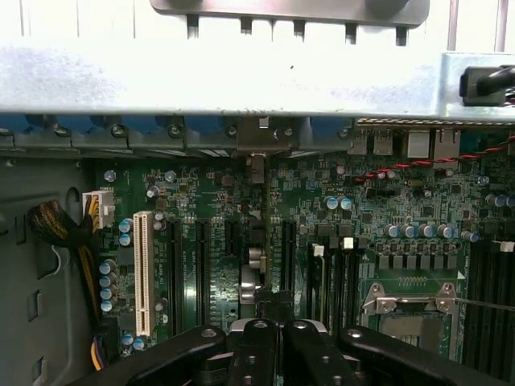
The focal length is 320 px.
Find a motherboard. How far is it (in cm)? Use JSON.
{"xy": [371, 252], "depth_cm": 23.4}
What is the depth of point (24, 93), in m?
0.07
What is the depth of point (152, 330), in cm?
22.3
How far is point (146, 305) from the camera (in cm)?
21.7
